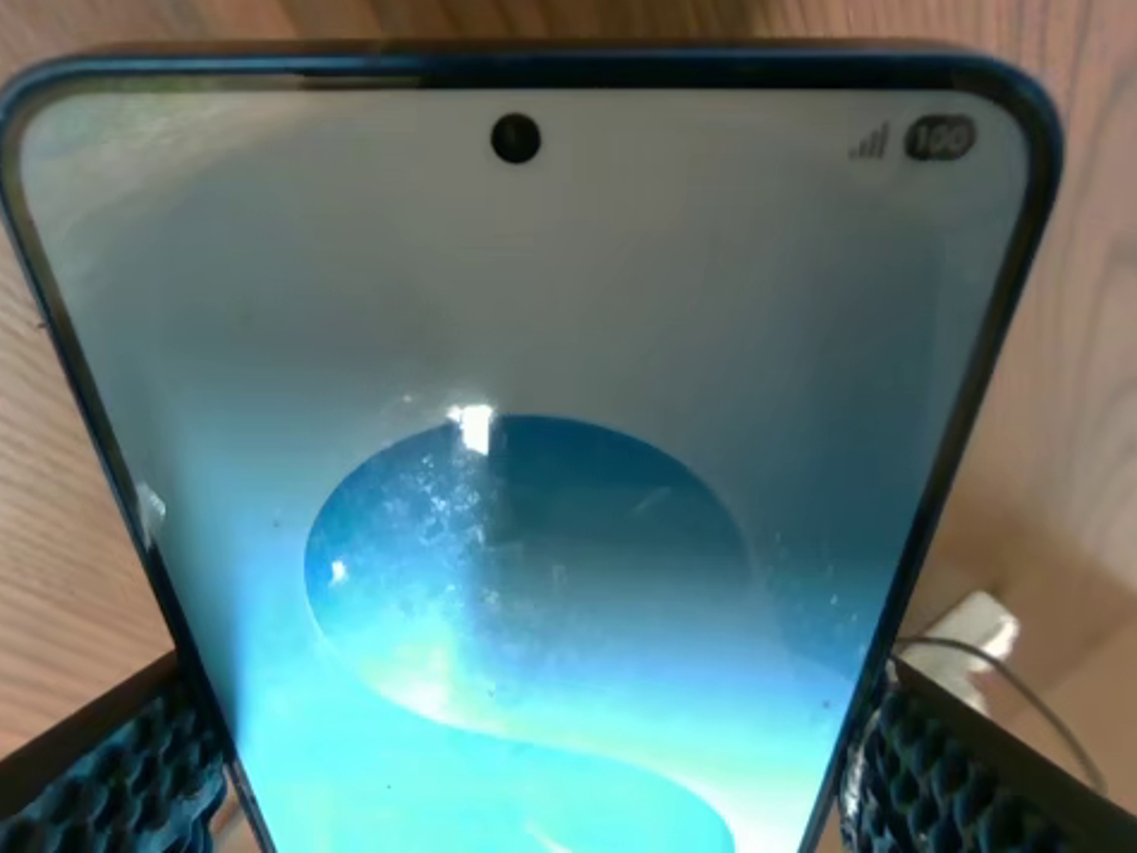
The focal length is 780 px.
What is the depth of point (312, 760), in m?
0.092
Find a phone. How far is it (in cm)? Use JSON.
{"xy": [525, 317], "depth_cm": 6.3}
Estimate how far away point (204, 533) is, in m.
0.075
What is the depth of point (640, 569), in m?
0.075
